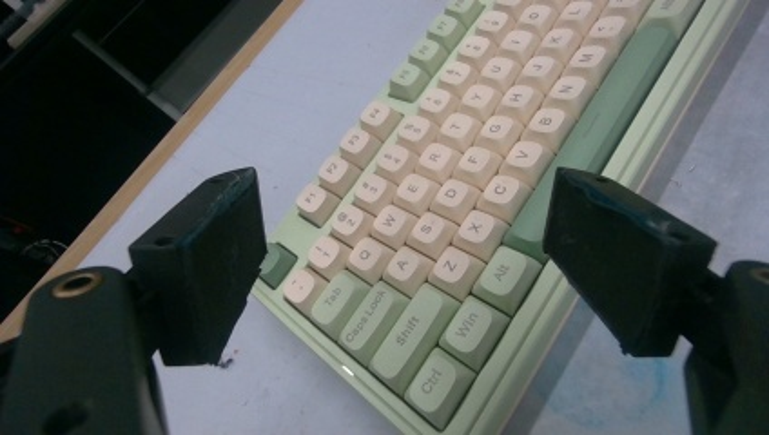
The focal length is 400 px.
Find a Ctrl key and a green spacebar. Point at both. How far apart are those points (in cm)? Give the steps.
Ctrl key: pixel (441, 383), depth ~ 13.6 cm
Green spacebar: pixel (597, 133), depth ~ 15.6 cm
Difference in the image plane ~ 11.2 cm
Depth difference = 15.6 - 13.6 = 2.0 cm
Distance = sqrt(difference in the image plane**2 + depth difference**2) = sqrt(11.2**2 + 2.0**2) = 11.4 cm
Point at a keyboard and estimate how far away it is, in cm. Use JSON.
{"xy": [412, 283], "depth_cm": 16.1}
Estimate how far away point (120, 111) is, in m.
1.413
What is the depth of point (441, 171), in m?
0.181
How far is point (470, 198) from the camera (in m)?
0.169
